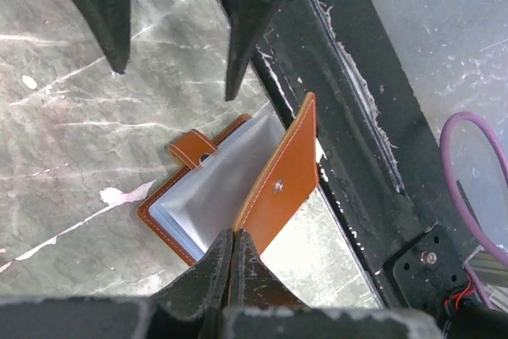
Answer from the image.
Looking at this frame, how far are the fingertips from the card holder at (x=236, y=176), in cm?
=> 7.8
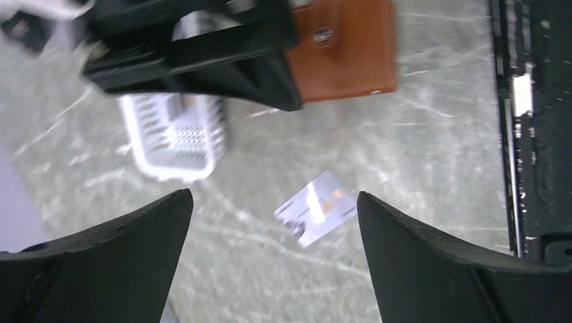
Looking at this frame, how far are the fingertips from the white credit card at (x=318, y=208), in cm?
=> 16.7
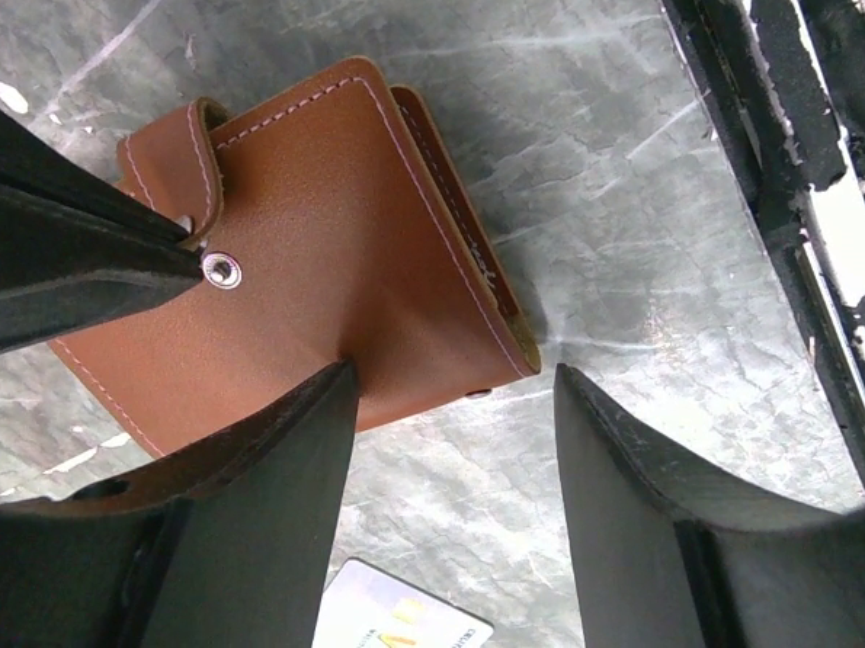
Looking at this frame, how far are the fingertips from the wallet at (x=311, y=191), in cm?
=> 5.4
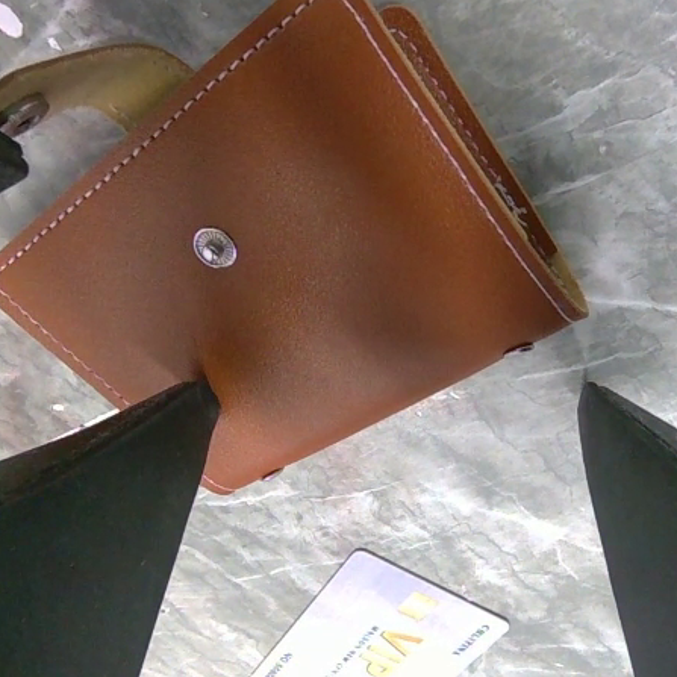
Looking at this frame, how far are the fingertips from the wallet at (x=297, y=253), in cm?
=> 4.1
